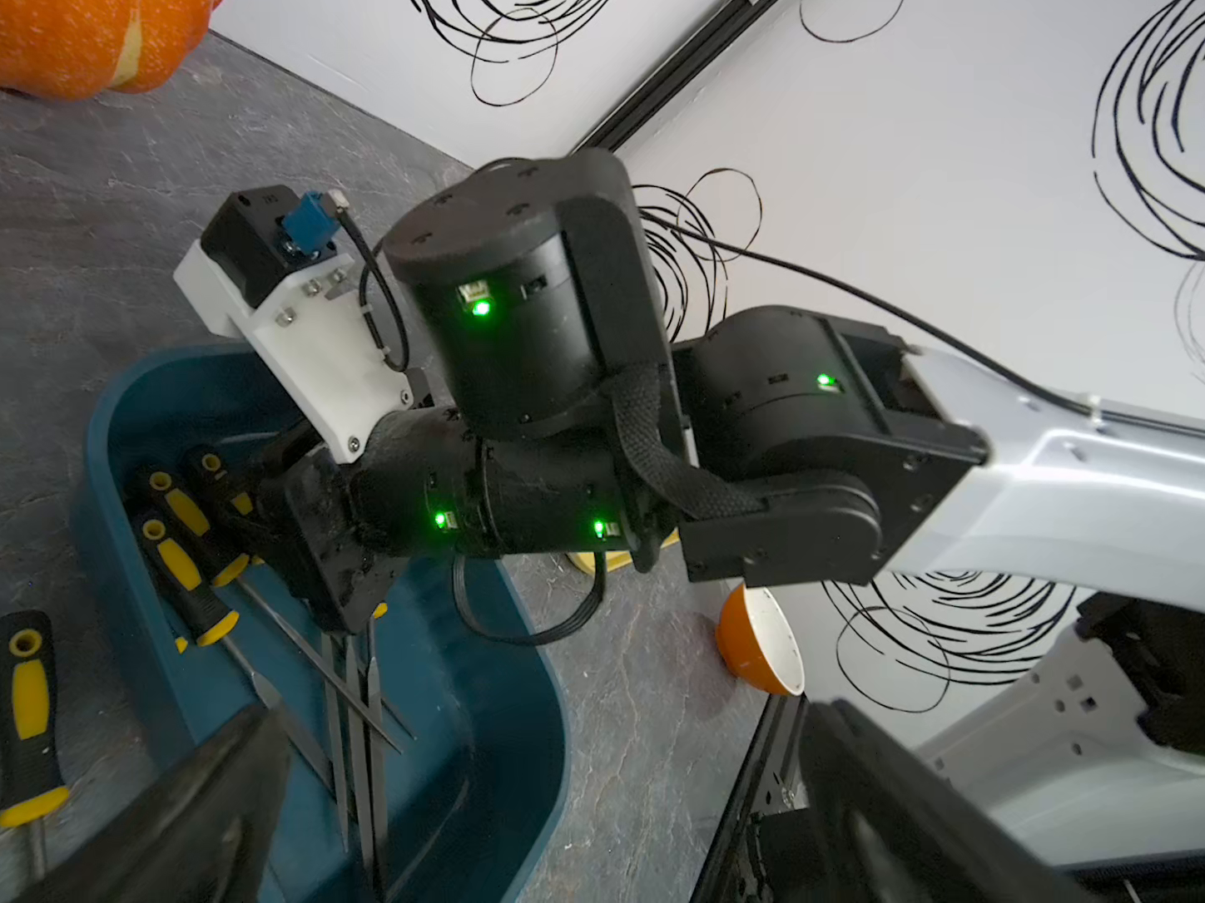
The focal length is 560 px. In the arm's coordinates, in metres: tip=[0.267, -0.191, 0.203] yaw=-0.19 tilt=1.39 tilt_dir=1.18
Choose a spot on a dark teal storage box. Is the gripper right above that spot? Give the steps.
Dark teal storage box: at (478, 780)
Spot straight below the gripper: (106, 888)
Error right in the image ≈ 0.153 m
Error up in the image ≈ 0.059 m
Image right, in the arm's axes = (cos(yaw), sin(yaw)) = (cos(-0.19), sin(-0.19)) = (0.982, -0.189)
Image up, in the arm's axes = (-sin(yaw), cos(yaw)) = (0.189, 0.982)
Move = error right × image right + error up × image up = 0.153 × (0.982, -0.189) + 0.059 × (0.189, 0.982) = (0.161, 0.029) m
New position = tip + move = (0.267, -0.191) + (0.161, 0.029) = (0.428, -0.162) m
Length of the move = √(0.161² + 0.029²) = 0.164 m
Lined up (within 0.02 m)? 0.164 ≥ 0.02, so no
